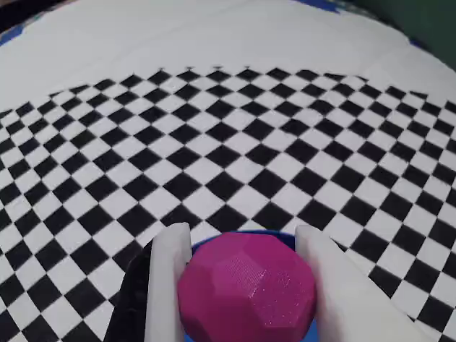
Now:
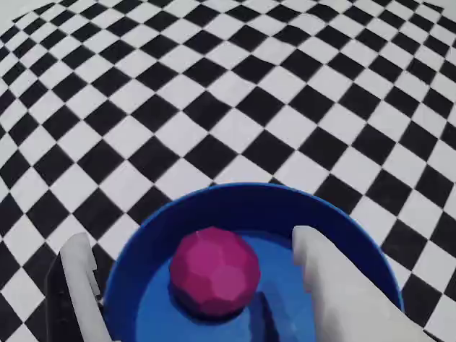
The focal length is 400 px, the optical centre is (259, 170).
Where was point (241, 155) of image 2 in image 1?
[251, 219]
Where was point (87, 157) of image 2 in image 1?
[125, 216]
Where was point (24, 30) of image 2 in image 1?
[60, 105]
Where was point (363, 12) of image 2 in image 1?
[354, 103]
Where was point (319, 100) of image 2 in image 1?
[314, 178]
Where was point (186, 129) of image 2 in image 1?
[207, 199]
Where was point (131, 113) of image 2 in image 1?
[162, 185]
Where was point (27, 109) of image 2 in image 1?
[69, 174]
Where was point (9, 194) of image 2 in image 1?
[54, 239]
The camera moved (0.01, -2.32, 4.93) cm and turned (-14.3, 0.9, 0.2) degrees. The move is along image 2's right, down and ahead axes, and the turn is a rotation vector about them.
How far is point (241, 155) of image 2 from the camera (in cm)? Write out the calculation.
Same point in image 1: (251, 219)
Lens distortion: small
With the camera's turn undone = (251, 219) rotated by (14.3, -0.9, -0.2) degrees = (245, 119)
Disparity in y = 119 - 155 = -36 px
Pixels from centre = 119 - 170 = -51 px
Depth = (focal length · move down - pixels from centre · move ahead) / disparity = (400 · (-2.32) - (-51) · 4.93) / (-36) = (-928 - (-251.43)) / (-36) = -676.57 / (-36) = 18.8 cm
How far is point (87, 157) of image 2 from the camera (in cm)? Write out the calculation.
Same point in image 1: (125, 216)
Lens distortion: too large to triangulate
Estimated depth ≈ 18.8 cm
